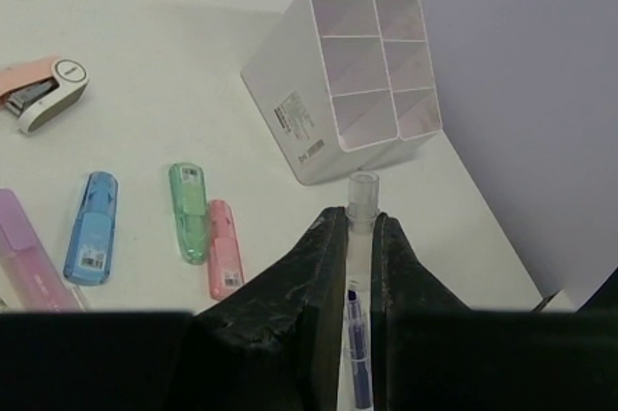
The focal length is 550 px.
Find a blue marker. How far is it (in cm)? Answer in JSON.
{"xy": [90, 252], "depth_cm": 35.5}
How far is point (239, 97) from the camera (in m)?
0.546
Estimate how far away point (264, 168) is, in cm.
51.9
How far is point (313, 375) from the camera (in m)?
0.069
